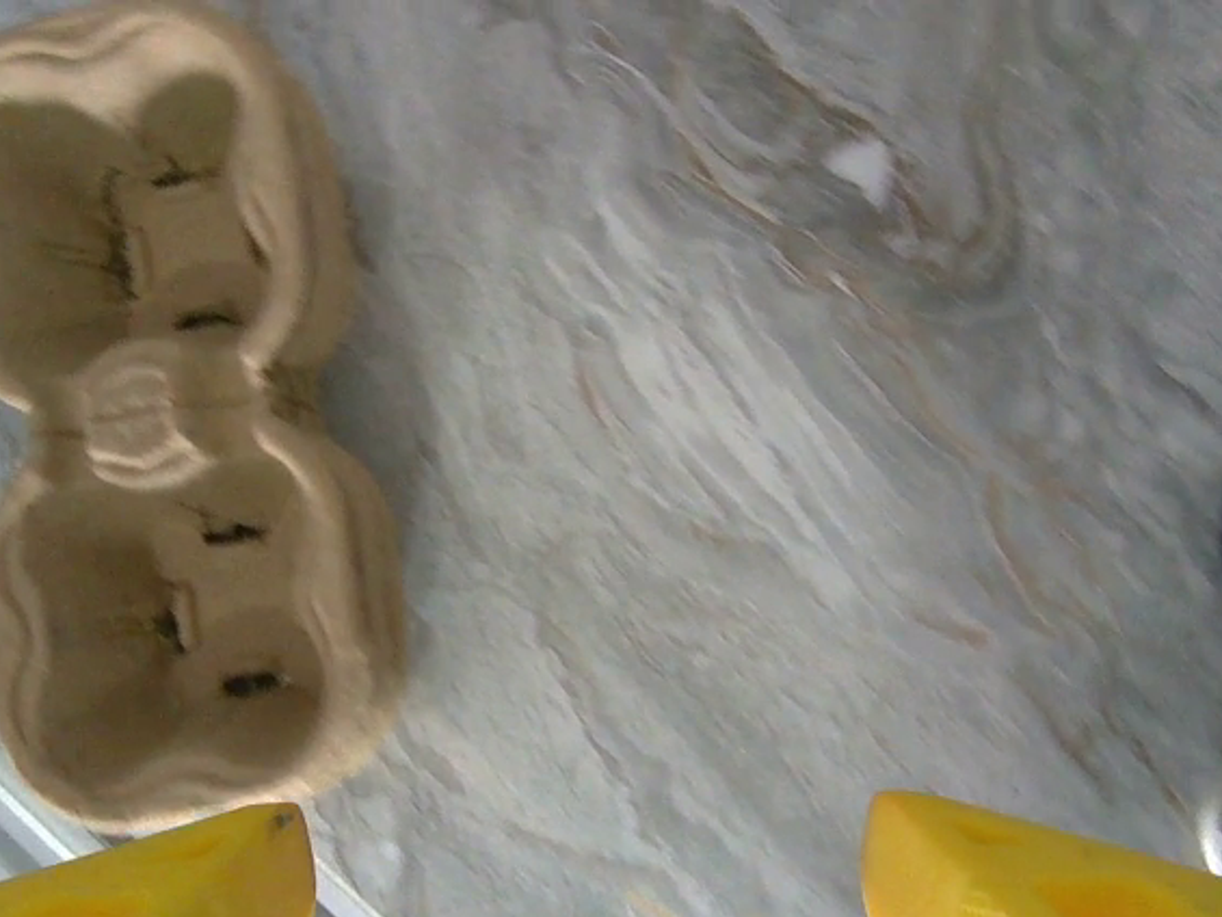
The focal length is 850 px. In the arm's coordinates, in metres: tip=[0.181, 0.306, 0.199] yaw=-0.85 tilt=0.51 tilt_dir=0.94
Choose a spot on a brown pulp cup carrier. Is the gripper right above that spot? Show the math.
Brown pulp cup carrier: pixel (130, 200)
Spot straight below the gripper: (652, 658)
Error right in the image ≈ -0.158 m
Error up in the image ≈ 0.146 m
Image right, in the arm's axes = (cos(yaw), sin(yaw)) = (cos(-0.85), sin(-0.85)) = (0.660, -0.751)
Image up, in the arm's axes = (-sin(yaw), cos(yaw)) = (0.751, 0.660)
Move = error right · image right + error up · image up = -0.158 · (0.660, -0.751) + 0.146 · (0.751, 0.660) = (0.005, 0.215) m
New position = tip + move = (0.181, 0.306) + (0.005, 0.215) = (0.186, 0.521) m
Length of the move = √(0.005² + 0.215²) = 0.215 m
Lined up (within 0.02 m)? 0.215 ≥ 0.02, so no
